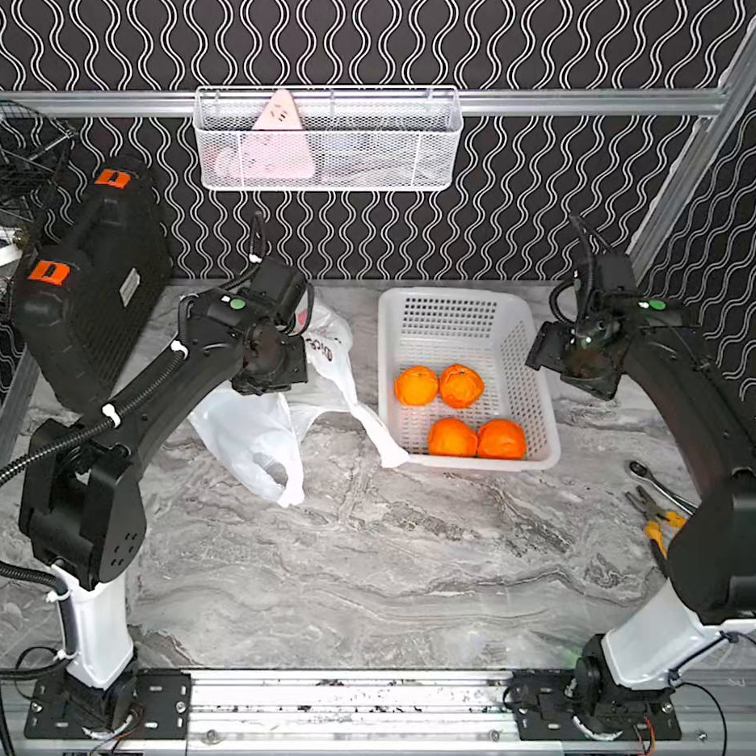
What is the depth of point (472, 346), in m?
1.112
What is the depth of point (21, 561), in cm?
88.2
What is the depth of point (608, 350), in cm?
63.1
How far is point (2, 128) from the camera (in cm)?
99.9
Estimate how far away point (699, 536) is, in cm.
48.4
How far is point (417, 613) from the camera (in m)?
0.836
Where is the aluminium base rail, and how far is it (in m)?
(225, 708), 0.770 m
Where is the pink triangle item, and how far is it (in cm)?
(277, 147), 88.0 cm
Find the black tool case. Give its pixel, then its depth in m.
(84, 308), 0.898 m
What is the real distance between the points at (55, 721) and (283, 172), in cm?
79.4
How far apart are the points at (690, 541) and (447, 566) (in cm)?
42.4
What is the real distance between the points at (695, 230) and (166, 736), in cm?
112.6
